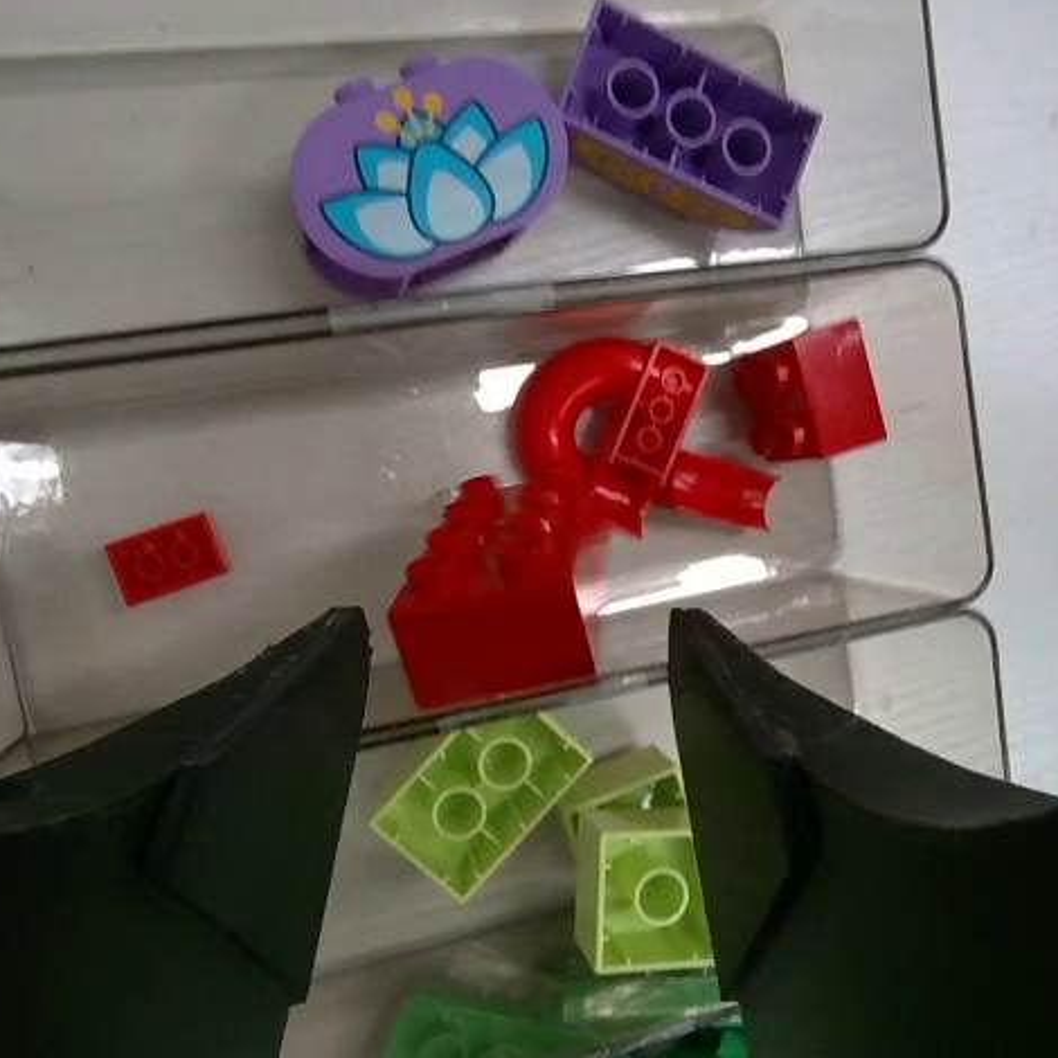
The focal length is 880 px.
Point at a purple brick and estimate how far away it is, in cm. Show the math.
Location: (667, 122)
Edge pixels: (572, 71), (797, 184)
Size in the image = √((797 - 572)² + (184 - 71)²) = 252 px
True size ≈ 6.3 cm
Distance from the camera = focal length · true size / size in the image = 880 · 6.3 / 252 = 22.0 cm
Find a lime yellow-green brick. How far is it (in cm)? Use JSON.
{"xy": [482, 786], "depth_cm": 21.4}
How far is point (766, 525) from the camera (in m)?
0.236
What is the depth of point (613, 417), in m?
0.224
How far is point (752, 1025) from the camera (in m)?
0.089
